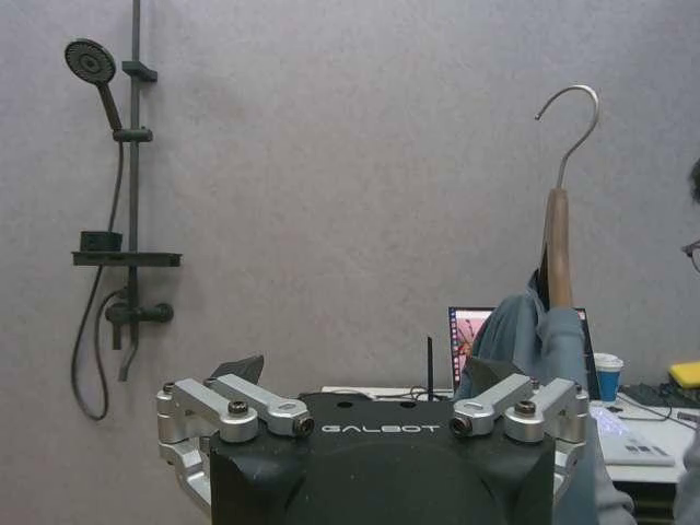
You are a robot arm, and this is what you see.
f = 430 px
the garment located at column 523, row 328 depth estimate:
40 cm
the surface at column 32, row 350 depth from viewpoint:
133 cm
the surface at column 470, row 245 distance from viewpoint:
125 cm
